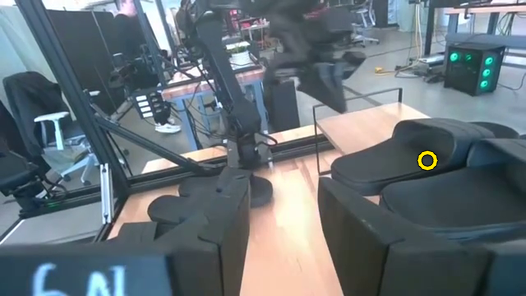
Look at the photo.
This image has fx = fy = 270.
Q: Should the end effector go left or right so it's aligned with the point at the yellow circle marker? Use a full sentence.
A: For the point at the yellow circle marker, it's right.
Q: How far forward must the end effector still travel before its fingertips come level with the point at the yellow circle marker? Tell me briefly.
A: Close to 220 millimetres.
